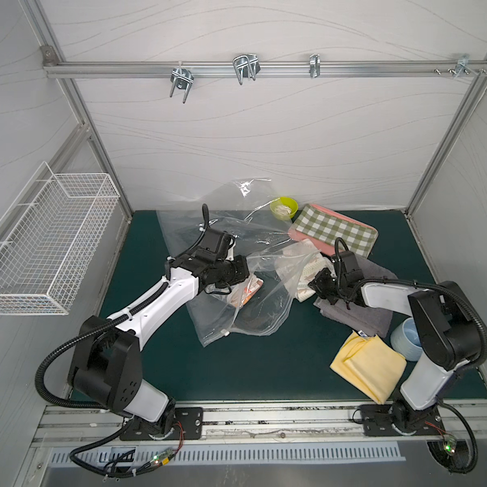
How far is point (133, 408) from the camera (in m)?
0.536
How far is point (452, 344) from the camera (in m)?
0.485
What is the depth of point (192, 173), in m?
1.121
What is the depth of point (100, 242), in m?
0.727
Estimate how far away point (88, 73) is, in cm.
79.7
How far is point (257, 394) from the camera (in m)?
0.803
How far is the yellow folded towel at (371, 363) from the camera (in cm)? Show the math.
Physical span ≈ 16.0 cm
Edges: (356, 385), (386, 341)
Apparent span = √((386 − 356)² + (385 − 341)²) = 53 px
Focal length ≈ 300 px
Distance = focal length × physical span ÷ apparent span = 300 × 16.0 ÷ 53 = 90.6 cm
